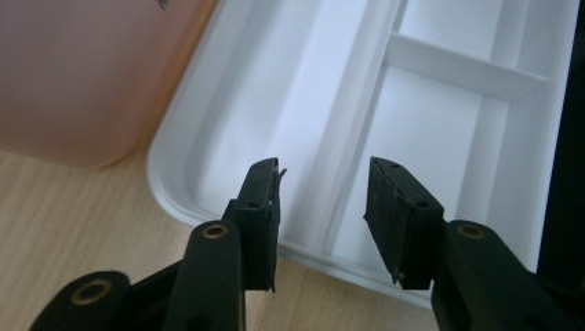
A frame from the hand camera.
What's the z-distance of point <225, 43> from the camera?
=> 162 millimeters
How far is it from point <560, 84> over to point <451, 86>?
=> 47 millimeters
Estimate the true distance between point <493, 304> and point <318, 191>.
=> 103 millimeters
